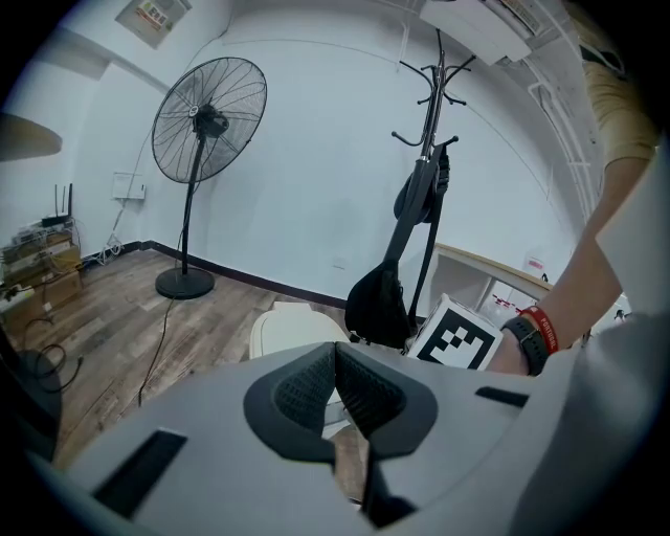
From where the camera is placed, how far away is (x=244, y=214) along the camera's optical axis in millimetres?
1098

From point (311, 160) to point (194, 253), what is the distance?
1.273 metres

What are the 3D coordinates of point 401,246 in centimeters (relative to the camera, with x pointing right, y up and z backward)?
(22.6, 6.6, -53.7)

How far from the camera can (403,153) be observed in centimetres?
106.2

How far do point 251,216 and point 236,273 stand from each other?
50.0cm

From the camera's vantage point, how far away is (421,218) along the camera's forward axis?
611 mm

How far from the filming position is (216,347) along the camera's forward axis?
0.600 metres

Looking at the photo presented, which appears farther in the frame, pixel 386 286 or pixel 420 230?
pixel 420 230

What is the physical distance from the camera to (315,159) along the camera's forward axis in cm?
103.8

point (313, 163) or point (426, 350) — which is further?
point (313, 163)

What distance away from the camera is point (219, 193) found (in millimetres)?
1030

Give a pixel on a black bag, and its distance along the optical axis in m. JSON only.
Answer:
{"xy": [388, 298], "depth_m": 0.495}

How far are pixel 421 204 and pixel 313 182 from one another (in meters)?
0.830

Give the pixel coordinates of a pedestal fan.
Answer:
(201, 125)

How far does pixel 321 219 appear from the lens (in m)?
1.161

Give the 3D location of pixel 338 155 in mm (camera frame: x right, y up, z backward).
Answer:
(10, 809, -1042)

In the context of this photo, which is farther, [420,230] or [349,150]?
[420,230]

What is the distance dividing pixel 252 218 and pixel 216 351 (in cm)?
93.0

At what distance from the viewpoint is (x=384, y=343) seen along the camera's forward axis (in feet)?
1.807
